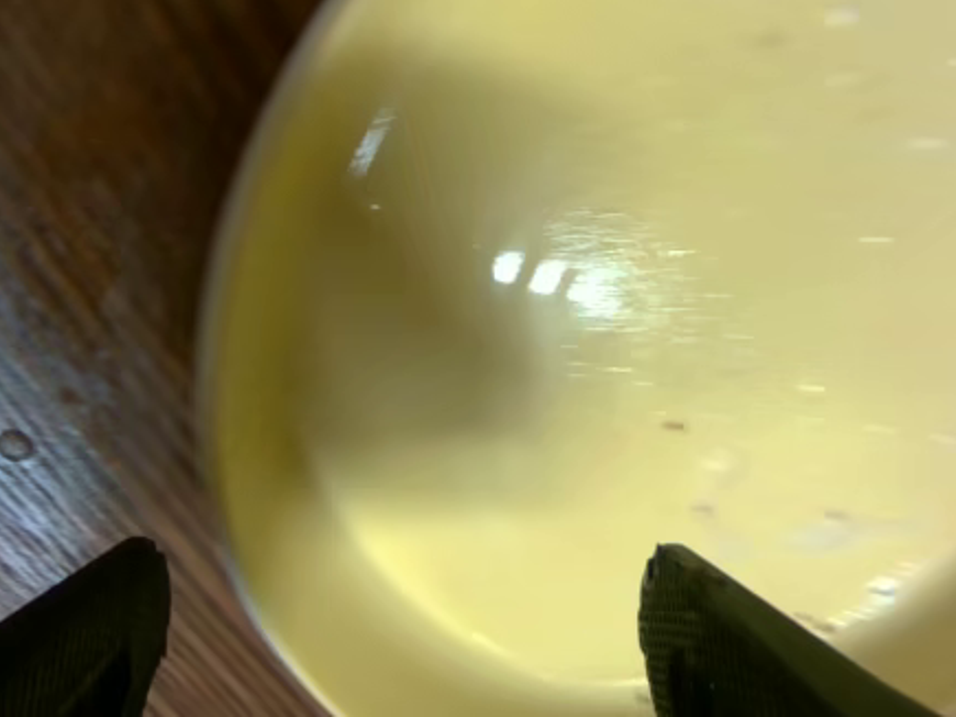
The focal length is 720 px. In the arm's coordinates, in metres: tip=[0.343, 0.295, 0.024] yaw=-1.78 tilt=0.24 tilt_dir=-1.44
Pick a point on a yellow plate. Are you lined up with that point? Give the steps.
Yellow plate: pixel (658, 284)
Spot straight below the gripper: (362, 458)
Error right in the image ~ 0.050 m
Error up in the image ~ 0.028 m
Image right, in the arm's axes = (cos(yaw), sin(yaw)) = (cos(-1.78), sin(-1.78)) = (-0.208, -0.978)
Image up, in the arm's axes = (-sin(yaw), cos(yaw)) = (0.978, -0.208)
Move = error right * image right + error up * image up = 0.050 * (-0.208, -0.978) + 0.028 * (0.978, -0.208) = (0.017, -0.055) m
Target = tip + move = (0.343, 0.295) + (0.017, -0.055) = (0.360, 0.240) m
Distance to move = sqrt(0.017**2 + (-0.055)**2) = 0.058 m
Lined up (within 0.02 m)? 0.058 >= 0.02, so no
